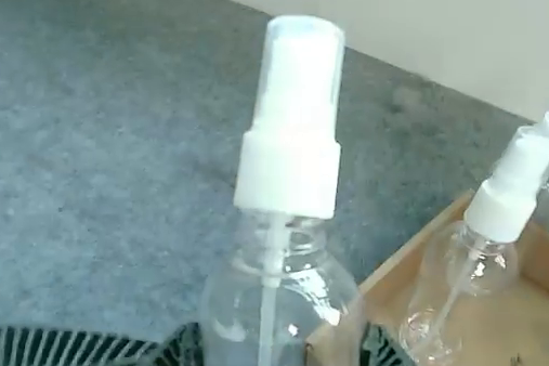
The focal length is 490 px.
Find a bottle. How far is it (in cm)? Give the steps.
Location: (471, 258)
Opposite edges: (450, 225), (517, 276)
Apparent size = √((517 - 450)² + (276 - 225)²) = 84 px
Actual size ≈ 3.7 cm
Depth = focal length × actual size / apparent size = 490 × 3.7 / 84 = 21.6 cm
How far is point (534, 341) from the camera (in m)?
0.287
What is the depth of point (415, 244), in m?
0.280
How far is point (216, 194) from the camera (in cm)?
35.8
